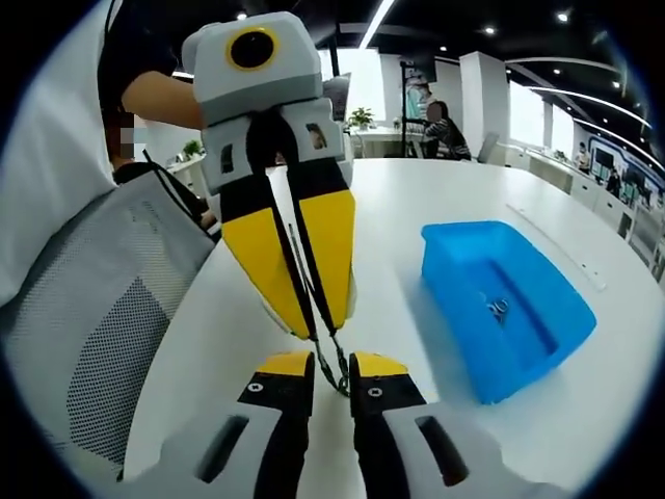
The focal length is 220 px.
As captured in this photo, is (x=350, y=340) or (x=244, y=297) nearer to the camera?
(x=350, y=340)

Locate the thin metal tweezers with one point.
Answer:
[344, 367]

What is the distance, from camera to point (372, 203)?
1.256 ft

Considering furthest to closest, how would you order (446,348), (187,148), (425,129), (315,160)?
(187,148)
(425,129)
(446,348)
(315,160)

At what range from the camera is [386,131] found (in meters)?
2.198

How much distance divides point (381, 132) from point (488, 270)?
7.786ft

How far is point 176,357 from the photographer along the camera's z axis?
14.6 cm

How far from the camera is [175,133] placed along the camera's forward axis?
302.4 cm

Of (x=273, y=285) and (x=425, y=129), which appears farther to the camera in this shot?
(x=425, y=129)

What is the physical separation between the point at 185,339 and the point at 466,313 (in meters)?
0.242

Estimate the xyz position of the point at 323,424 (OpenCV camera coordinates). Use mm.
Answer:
(-6, 107, 108)

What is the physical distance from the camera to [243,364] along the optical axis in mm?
147

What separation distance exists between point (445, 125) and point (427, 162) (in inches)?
64.28

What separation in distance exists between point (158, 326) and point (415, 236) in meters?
0.346

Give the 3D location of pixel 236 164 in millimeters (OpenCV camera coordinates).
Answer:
(-45, -41, 88)

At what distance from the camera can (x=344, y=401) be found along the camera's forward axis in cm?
12.1

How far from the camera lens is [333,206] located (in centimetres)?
7.7

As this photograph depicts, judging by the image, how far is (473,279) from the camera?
0.655 ft
